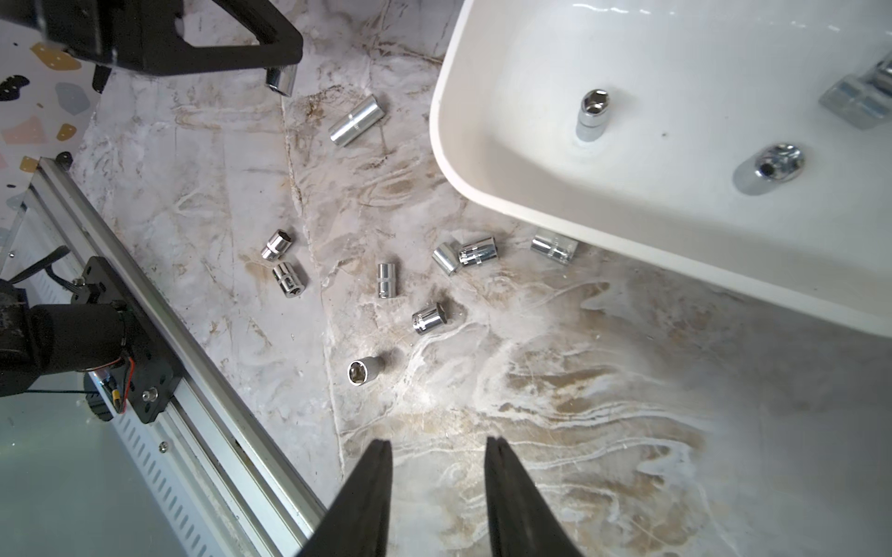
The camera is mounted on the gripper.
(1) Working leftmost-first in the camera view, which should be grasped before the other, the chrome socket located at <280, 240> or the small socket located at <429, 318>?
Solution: the chrome socket
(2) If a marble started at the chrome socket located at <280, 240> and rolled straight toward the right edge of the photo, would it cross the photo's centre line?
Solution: yes
